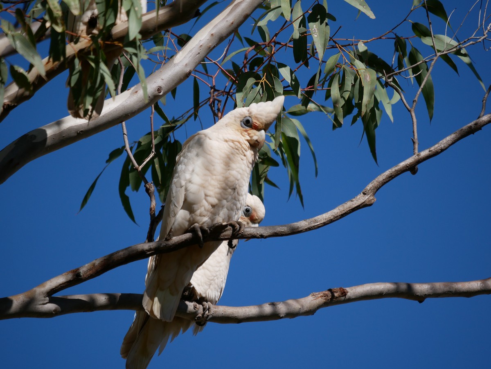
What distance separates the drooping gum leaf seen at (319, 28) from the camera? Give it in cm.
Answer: The depth is 117.8 centimetres.
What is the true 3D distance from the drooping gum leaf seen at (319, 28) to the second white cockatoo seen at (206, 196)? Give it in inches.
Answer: 13.0 inches
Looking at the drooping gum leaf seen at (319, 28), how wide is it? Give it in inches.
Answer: It measures about 1.2 inches.
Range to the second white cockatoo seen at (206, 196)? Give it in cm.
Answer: 115.6 centimetres from the camera.
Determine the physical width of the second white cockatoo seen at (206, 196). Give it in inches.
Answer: It's about 4.9 inches across.
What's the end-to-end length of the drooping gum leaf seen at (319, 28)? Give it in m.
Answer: 0.095 metres end to end.
